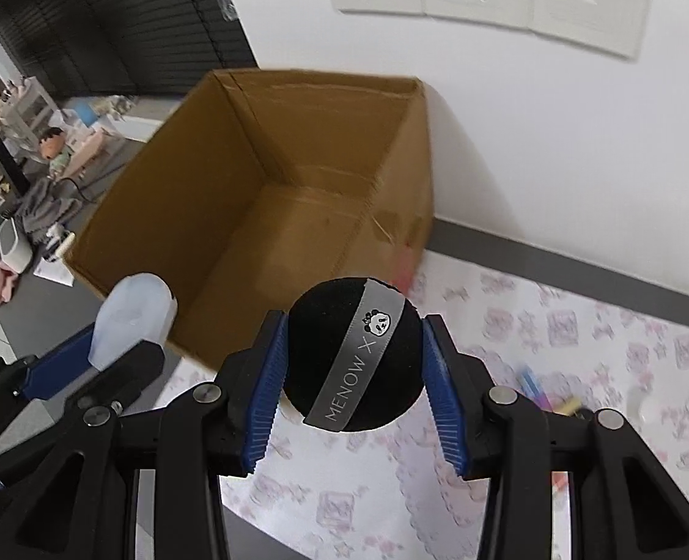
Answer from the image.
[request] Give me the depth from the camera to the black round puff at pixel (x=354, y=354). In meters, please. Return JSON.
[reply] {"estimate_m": 0.110}
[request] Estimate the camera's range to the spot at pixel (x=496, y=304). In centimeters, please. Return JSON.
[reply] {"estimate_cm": 42.2}
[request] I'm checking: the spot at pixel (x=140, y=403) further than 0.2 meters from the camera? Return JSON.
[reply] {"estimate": true}
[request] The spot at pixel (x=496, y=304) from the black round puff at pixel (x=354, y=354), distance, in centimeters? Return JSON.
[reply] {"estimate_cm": 35.9}
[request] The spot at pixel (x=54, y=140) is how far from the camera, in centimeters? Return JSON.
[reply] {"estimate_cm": 76.2}
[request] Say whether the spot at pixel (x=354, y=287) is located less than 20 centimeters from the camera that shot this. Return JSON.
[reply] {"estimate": true}
